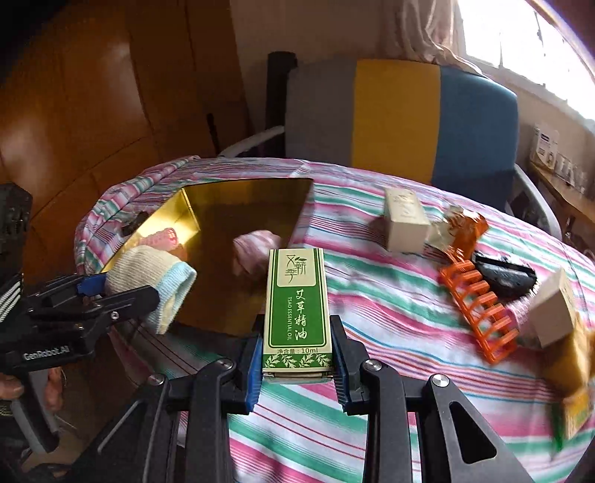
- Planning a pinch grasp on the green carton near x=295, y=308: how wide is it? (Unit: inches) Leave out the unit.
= 1.2
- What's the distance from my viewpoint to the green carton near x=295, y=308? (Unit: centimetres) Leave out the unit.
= 10.5
